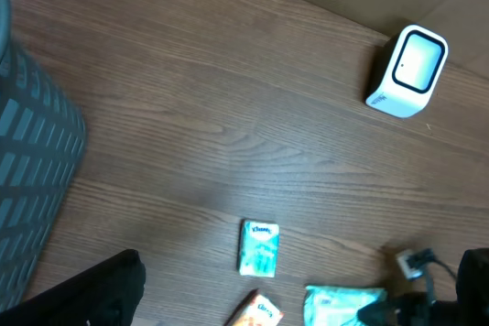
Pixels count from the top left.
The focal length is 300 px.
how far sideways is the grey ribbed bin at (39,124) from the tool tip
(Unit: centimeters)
left 20.8 cm
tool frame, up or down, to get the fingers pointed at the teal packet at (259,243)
down
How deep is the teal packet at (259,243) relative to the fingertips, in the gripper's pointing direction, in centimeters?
25.5 cm
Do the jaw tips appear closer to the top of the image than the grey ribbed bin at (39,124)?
no
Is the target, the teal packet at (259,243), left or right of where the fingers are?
left
